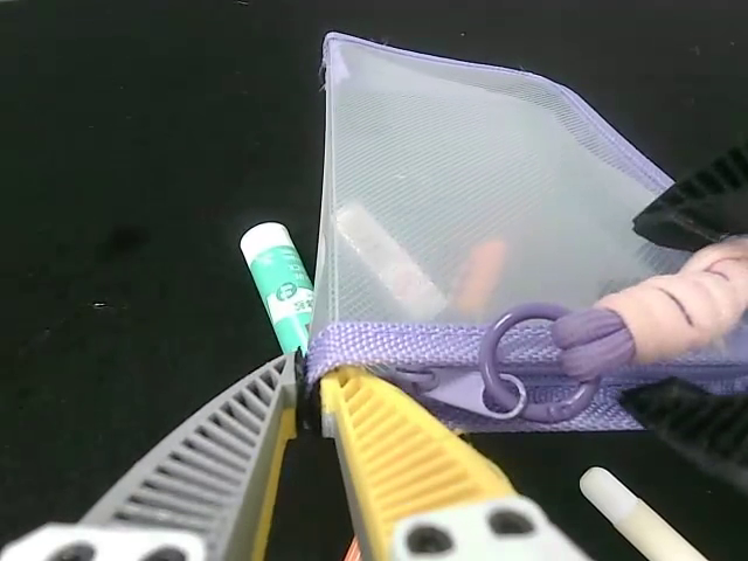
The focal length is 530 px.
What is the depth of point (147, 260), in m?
0.22
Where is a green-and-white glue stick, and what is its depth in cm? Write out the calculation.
Position in the image: (278, 286)
Opposite edges: (261, 296), (308, 277)
Apparent size = √((308 − 261)² + (296 − 277)²) = 51 px
Real size ≈ 1.9 cm
Depth = focal length × real size ÷ apparent size = 530 × 1.9 ÷ 51 = 19.7 cm
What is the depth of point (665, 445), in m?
0.19
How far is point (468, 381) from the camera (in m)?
0.14
